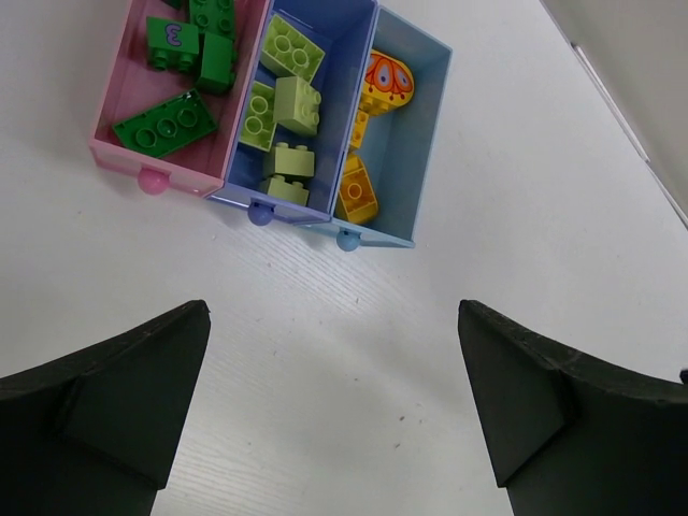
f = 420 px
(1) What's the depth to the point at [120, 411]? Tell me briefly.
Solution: The point at [120, 411] is at a depth of 95 mm.
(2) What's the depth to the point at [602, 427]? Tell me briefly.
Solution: The point at [602, 427] is at a depth of 65 mm.
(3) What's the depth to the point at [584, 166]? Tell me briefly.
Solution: The point at [584, 166] is at a depth of 542 mm.
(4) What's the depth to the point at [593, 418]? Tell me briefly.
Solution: The point at [593, 418] is at a depth of 68 mm.
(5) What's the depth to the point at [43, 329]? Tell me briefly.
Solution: The point at [43, 329] is at a depth of 274 mm.
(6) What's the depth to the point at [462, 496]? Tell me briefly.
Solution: The point at [462, 496] is at a depth of 459 mm.
